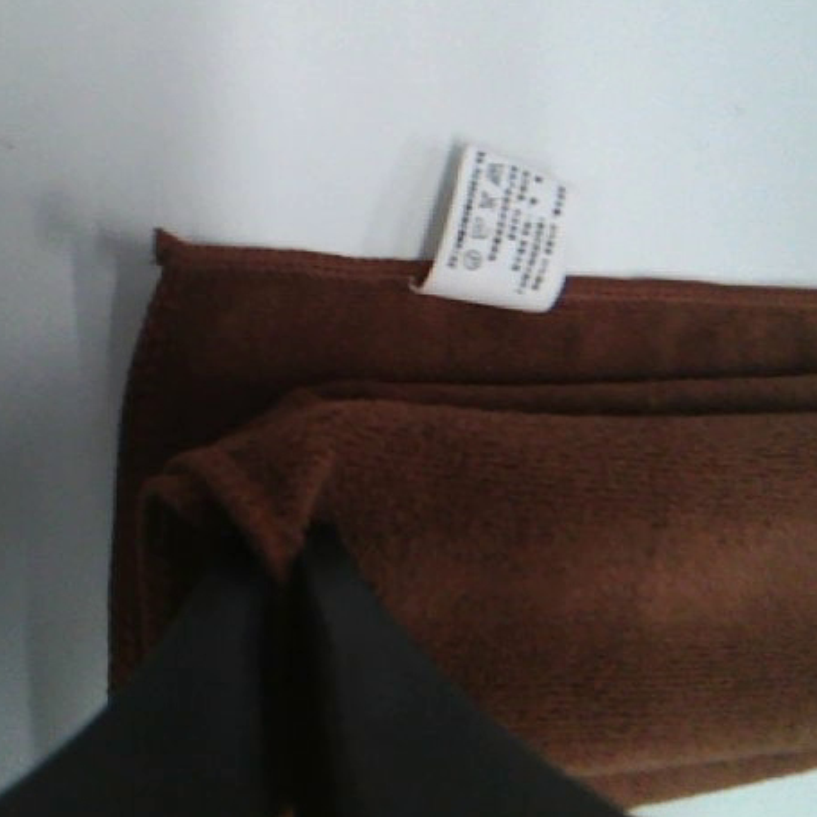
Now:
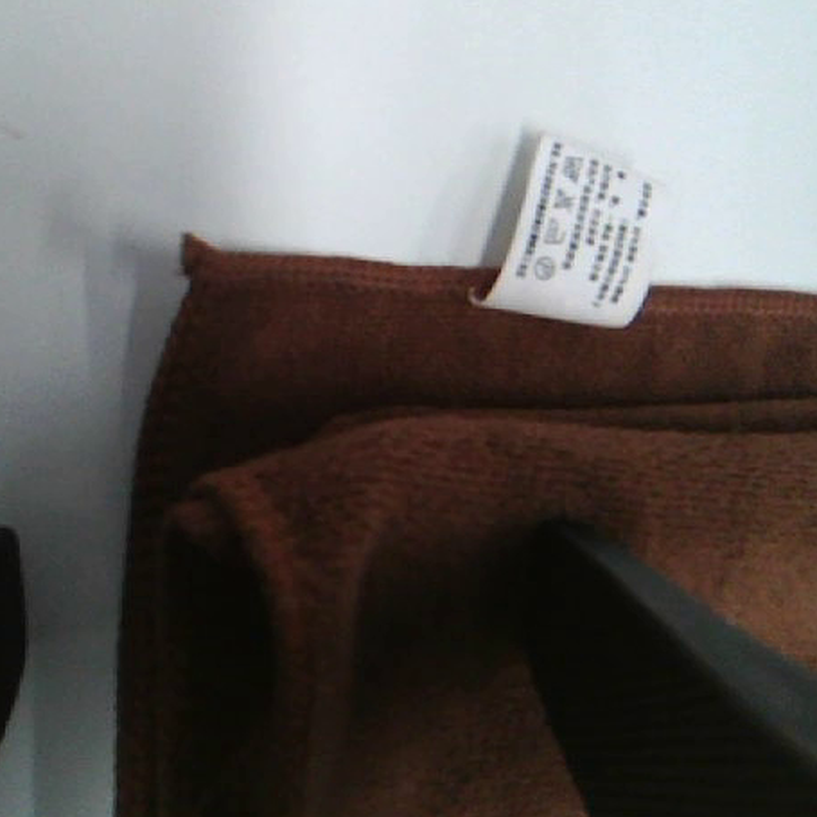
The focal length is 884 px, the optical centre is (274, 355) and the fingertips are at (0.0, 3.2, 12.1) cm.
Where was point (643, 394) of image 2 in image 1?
[568, 371]
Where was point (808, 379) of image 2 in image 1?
[719, 361]
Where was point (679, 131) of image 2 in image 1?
[596, 139]
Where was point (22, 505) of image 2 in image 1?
[22, 470]
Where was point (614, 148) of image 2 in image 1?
[536, 152]
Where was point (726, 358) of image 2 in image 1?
[642, 340]
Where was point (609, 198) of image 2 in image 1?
[528, 199]
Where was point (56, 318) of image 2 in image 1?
[48, 303]
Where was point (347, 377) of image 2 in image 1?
[303, 354]
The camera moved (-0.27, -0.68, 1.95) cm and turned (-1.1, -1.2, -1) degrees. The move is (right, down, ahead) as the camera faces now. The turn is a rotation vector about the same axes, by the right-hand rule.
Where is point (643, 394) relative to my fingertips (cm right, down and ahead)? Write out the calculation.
Match in image 1: (568, 371)
Lens distortion: small
With the camera's turn undone = (568, 371) rotated by (1.1, 1.2, 1) degrees = (588, 359)
Disparity in x = 588 - 643 = -55 px
Pixels from centre = 588 - 274 = 314 px
Depth = (focal length · move right - pixels from centre · move ahead) / disparity = (884 · (-0.27) - 314 · 1.95) / (-55) = (-238.68 - 612.3) / (-55) = -850.98 / (-55) = 15.5 cm
Right of the camera = (x - centre x) · depth / focal length = (643 - 274) · 15.5 / 884 = 6.5 cm
Down from the camera = (y - centre y) · depth / focal length = (394 - 355) · 15.5 / 884 = 0.7 cm
Offset = (right, down, depth) - fingertips = (6.5, 0.7, 15.5) - (0.0, 3.2, 12.1) = (6.5, -2.5, 3.4) cm
Between the fingers? no
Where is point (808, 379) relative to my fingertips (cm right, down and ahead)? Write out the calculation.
Match in image 1: (719, 361)
Lens distortion: small
With the camera's turn undone = (719, 361) rotated by (1.1, 1.2, 1) degrees = (742, 352)
Disparity in x = 742 - 808 = -66 px
Pixels from centre = 742 - 274 = 468 px
Depth = (focal length · move right - pixels from centre · move ahead) / disparity = (884 · (-0.27) - 468 · 1.95) / (-66) = (-238.68 - 912.6) / (-66) = -1151.28 / (-66) = 17.4 cm
Right of the camera = (x - centre x) · depth / focal length = (808 - 274) · 17.4 / 884 = 10.5 cm
Down from the camera = (y - centre y) · depth / focal length = (379 - 355) · 17.4 / 884 = 0.5 cm
Offset = (right, down, depth) - fingertips = (10.5, 0.5, 17.4) - (0.0, 3.2, 12.1) = (10.5, -2.7, 5.3) cm
Between the fingers? no
